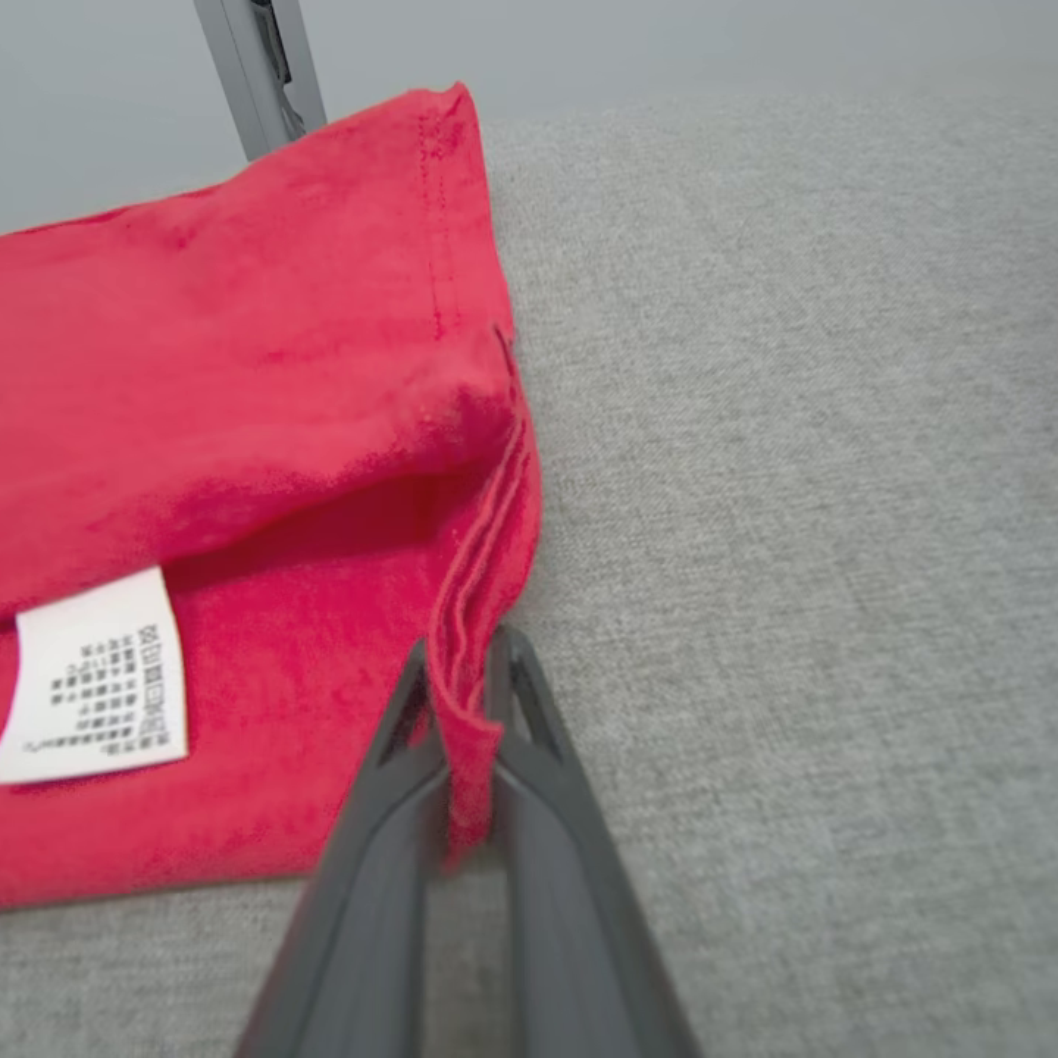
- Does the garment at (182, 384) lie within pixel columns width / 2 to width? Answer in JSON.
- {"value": "no"}
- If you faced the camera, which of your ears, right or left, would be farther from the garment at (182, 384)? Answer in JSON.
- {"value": "left"}
